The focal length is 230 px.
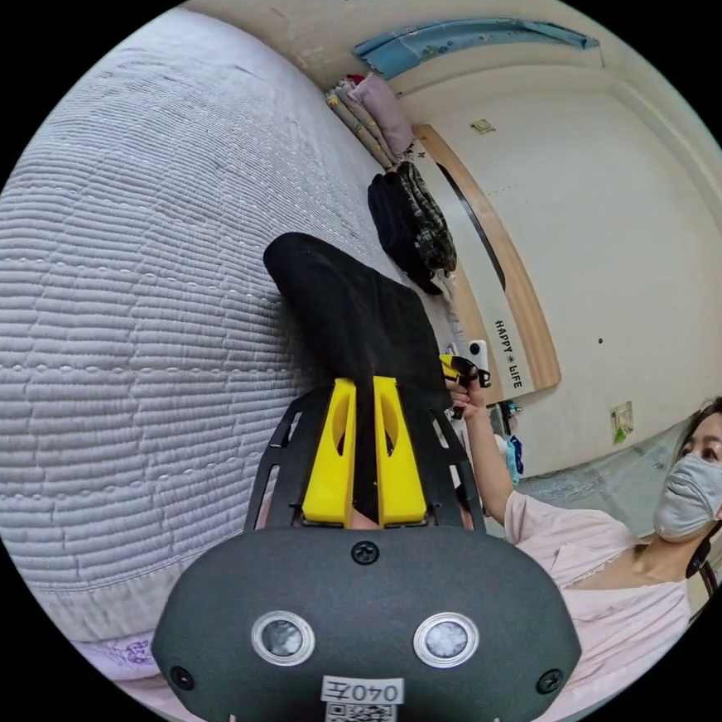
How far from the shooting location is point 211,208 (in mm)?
223

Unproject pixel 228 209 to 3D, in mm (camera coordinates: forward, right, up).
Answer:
(249, -179, 206)

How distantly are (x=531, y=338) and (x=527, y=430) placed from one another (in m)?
0.624

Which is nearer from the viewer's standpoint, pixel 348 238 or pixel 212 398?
pixel 212 398

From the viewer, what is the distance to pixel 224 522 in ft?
0.492

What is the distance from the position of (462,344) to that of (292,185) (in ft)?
4.274

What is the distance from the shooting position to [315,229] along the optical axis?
0.430m

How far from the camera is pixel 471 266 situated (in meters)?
1.408

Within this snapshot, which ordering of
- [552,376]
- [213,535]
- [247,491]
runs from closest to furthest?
[213,535] < [247,491] < [552,376]

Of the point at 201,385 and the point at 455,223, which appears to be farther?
the point at 455,223

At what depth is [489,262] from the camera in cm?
136.2

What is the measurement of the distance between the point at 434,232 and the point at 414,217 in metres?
0.100

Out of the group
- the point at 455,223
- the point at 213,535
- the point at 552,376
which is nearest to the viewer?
the point at 213,535

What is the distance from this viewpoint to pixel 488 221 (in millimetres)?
1365

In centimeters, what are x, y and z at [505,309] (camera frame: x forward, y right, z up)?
(132.0, 93.0, 34.4)

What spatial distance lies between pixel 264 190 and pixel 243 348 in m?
0.301

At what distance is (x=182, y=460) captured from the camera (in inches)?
5.68

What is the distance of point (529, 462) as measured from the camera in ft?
4.238

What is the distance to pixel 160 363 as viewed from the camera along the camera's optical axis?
0.150 metres

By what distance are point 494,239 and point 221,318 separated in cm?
176.0

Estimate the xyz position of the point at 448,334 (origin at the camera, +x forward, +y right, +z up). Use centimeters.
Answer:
(133.8, 52.3, 16.5)

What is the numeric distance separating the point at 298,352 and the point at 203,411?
0.482 ft

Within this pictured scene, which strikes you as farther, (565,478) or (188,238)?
(565,478)
